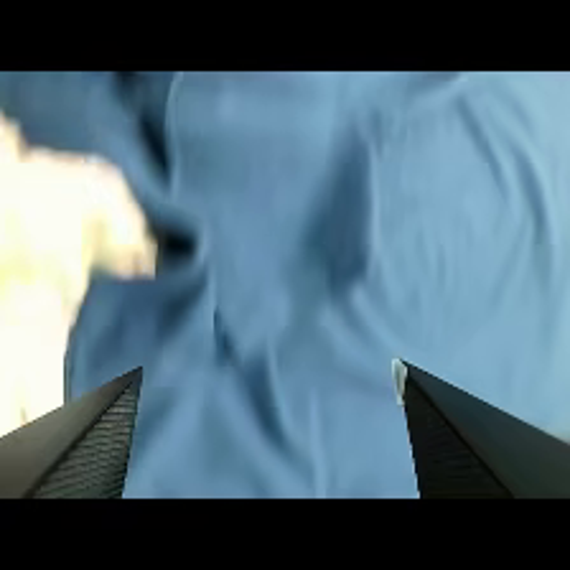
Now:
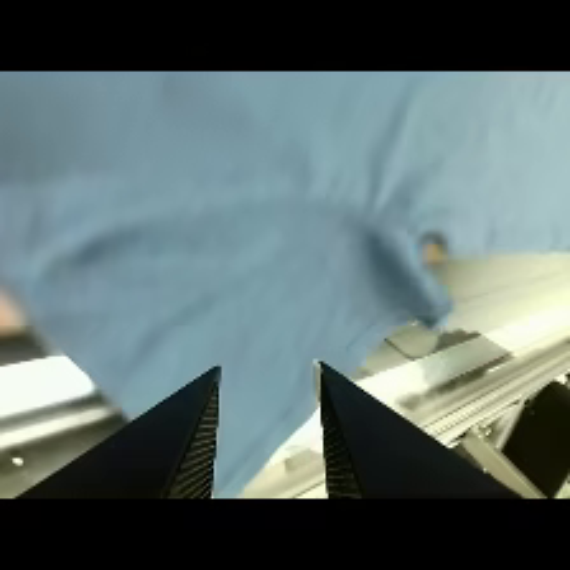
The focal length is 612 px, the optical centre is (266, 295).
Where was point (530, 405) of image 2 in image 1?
out of view
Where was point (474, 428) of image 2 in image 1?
out of view
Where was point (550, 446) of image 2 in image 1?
out of view
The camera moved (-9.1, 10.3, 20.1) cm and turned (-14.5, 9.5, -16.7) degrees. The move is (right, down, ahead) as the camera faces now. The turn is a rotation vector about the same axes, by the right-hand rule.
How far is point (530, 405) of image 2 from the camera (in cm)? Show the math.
In image 1: out of view, so can't triangulate
Depth ≈ 68.1 cm
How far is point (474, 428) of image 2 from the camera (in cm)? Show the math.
In image 1: out of view, so can't triangulate
Depth ≈ 57.9 cm
